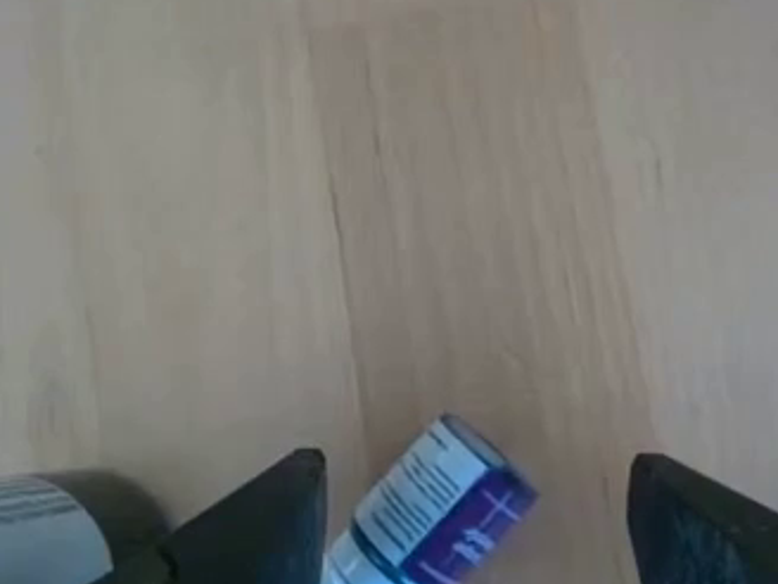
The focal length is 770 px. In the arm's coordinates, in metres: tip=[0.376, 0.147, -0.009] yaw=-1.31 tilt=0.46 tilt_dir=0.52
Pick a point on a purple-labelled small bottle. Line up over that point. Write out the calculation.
Purple-labelled small bottle: at (451, 494)
Spot straight below the gripper: (480, 505)
Offset right in the picture ~ -0.003 m
Offset up in the picture ~ 0.003 m
Picture right, in the arm's axes = (cos(yaw), sin(yaw)) = (cos(-1.31), sin(-1.31)) = (0.258, -0.966)
Picture up, in the arm's axes = (-sin(yaw), cos(yaw)) = (0.966, 0.258)
Move = offset right * picture right + offset up * picture up = -0.003 * (0.258, -0.966) + 0.003 * (0.966, 0.258) = (0.002, 0.004) m
Target = tip + move = (0.376, 0.147) + (0.002, 0.004) = (0.378, 0.151) m
Distance to move = sqrt(0.002**2 + 0.004**2) = 0.004 m
Already lined up (within 0.02 m)? 0.004 < 0.02, so yes
